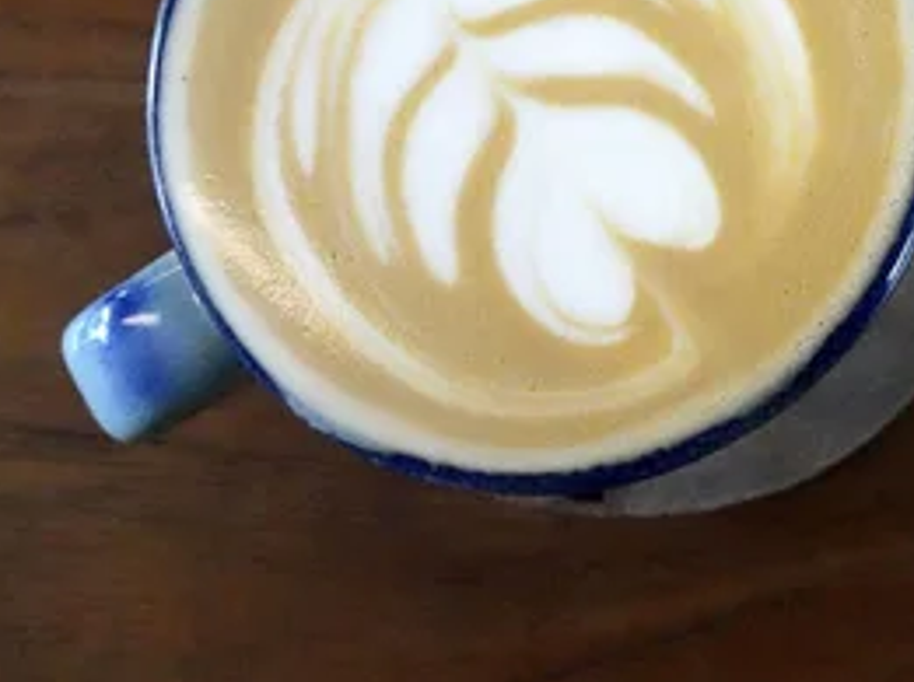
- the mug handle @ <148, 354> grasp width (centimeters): 1.8
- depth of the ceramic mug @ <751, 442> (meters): 0.341
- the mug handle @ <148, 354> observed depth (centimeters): 30.8
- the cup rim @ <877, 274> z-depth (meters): 0.302
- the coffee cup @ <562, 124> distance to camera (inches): 12.2
